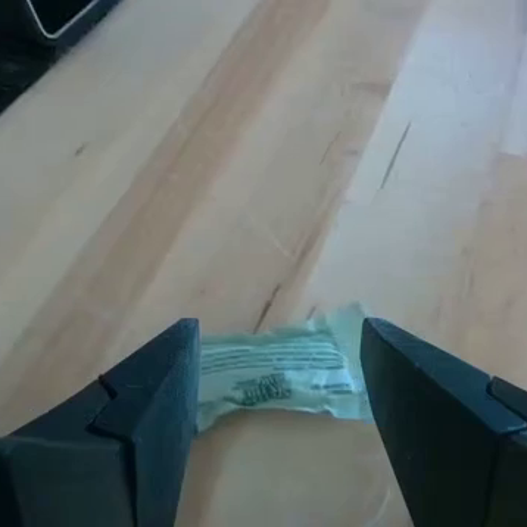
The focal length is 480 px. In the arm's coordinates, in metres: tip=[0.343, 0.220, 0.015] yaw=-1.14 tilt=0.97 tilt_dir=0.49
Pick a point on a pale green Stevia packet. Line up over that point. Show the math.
Pale green Stevia packet: at (286, 368)
Going straight down, the gripper lands at: (292, 368)
Error right in the picture ≈ -0.001 m
Error up in the picture ≈ 0.000 m
Picture right, in the arm's axes = (cos(yaw), sin(yaw)) = (cos(-1.14), sin(-1.14)) = (0.418, -0.909)
Picture up, in the arm's axes = (-sin(yaw), cos(yaw)) = (0.909, 0.418)
Move = error right × picture right + error up × picture up = -0.001 × (0.418, -0.909) + 0.000 × (0.909, 0.418) = (0.000, 0.001) m
New position = tip + move = (0.343, 0.220) + (0.000, 0.001) = (0.343, 0.221) m
Distance to move = √(0.000² + 0.001²) = 0.001 m
Lined up already (within 0.02 m)? 0.001 < 0.02, so yes
